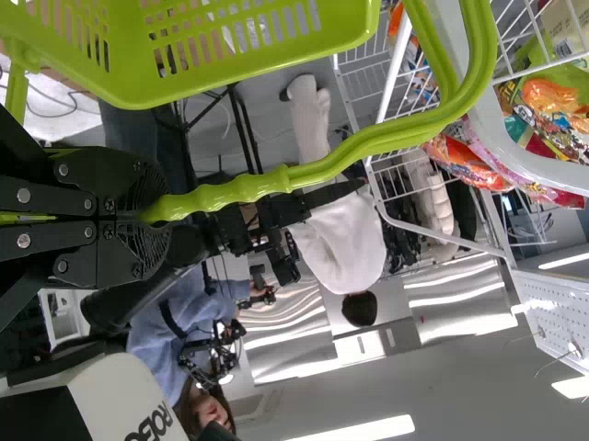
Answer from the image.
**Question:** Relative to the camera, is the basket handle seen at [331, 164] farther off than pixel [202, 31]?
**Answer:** nope

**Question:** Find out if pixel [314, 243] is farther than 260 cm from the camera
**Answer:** nope

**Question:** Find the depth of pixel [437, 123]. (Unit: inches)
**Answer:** The camera is 6.1 in from pixel [437, 123].

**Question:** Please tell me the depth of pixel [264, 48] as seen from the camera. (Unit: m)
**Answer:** Looks like 0.301 m.

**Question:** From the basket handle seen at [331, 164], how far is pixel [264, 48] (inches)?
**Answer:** 7.2 in

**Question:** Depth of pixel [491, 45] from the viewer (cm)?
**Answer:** Roughly 14.6 cm from the viewpoint.

